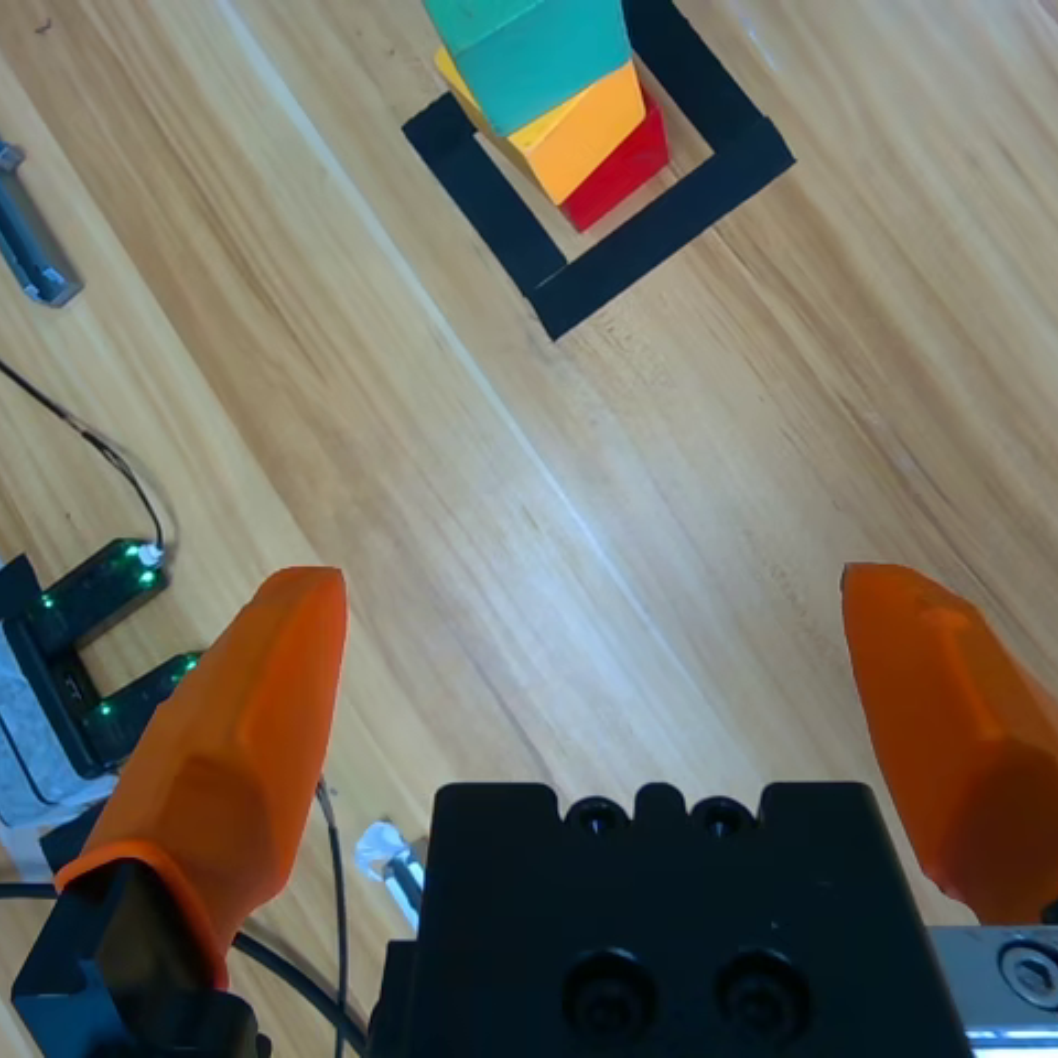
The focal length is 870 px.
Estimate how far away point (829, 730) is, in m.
0.289
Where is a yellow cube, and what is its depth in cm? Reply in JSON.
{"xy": [574, 137], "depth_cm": 23.9}
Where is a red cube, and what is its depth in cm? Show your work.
Pixel: (642, 153)
Opposite edges: (579, 231), (662, 119)
Apparent size = √((662 - 579)² + (231 - 119)²) = 139 px
True size ≈ 4.5 cm
Distance from the camera = focal length · true size / apparent size = 870 · 4.5 / 139 = 28.2 cm
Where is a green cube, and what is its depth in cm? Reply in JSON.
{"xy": [525, 54], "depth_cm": 20.1}
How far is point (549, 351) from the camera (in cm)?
30.9
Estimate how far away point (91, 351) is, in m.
0.348
